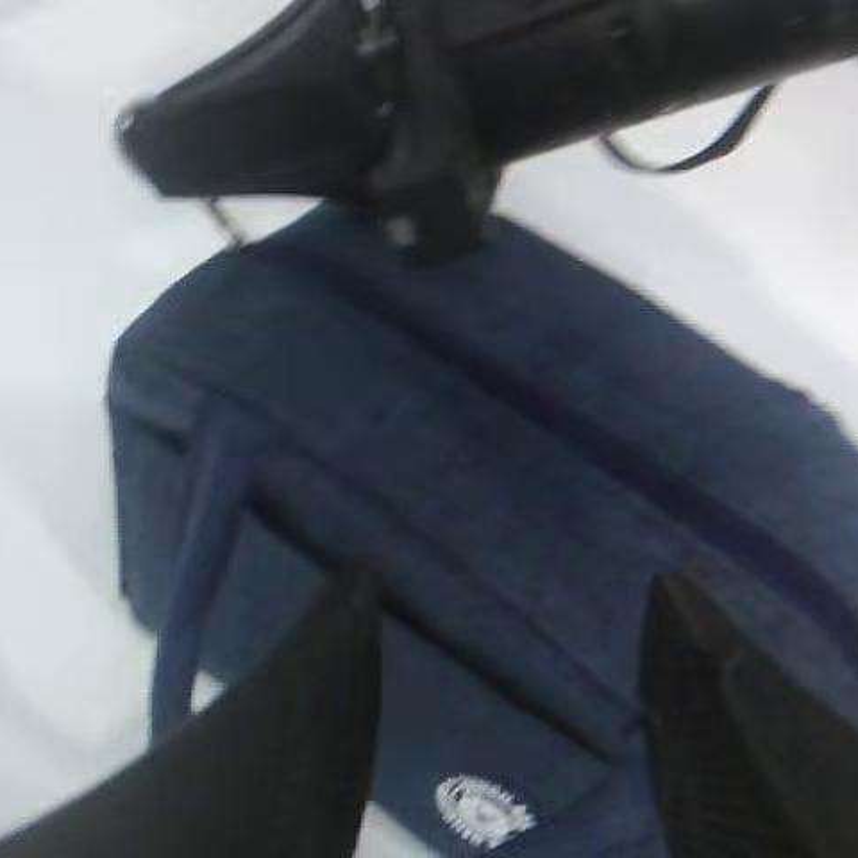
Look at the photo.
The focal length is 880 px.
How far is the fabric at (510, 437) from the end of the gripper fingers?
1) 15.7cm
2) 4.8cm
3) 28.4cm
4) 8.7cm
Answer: 4)
